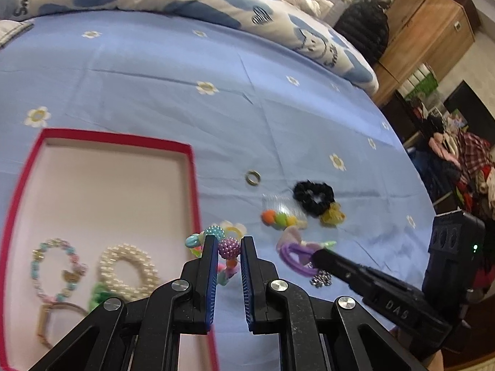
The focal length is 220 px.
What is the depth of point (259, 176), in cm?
34.7
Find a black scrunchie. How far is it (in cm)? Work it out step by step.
Location: (307, 192)
Edge pixels: (300, 181), (328, 209)
Size in the image = sqrt((328 - 300)**2 + (209 - 181)**2) = 40 px
Physical size ~ 6.7 cm
Distance from the camera = focal length * physical size / size in the image = 220 * 6.7 / 40 = 36.9 cm
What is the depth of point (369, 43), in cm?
159.1
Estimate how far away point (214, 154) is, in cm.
33.6
